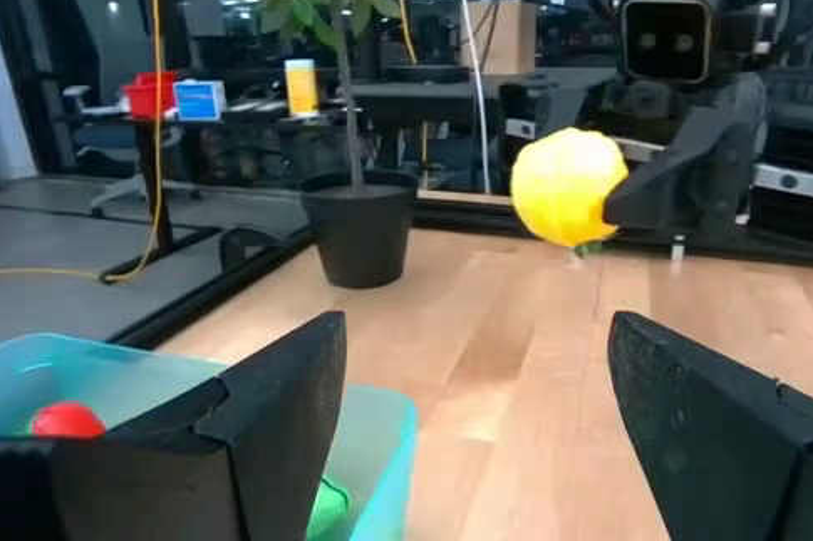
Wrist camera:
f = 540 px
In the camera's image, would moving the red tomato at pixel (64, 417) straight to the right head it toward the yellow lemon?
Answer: yes
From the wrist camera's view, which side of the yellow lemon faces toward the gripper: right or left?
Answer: left
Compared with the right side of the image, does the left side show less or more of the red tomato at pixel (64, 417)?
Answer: more
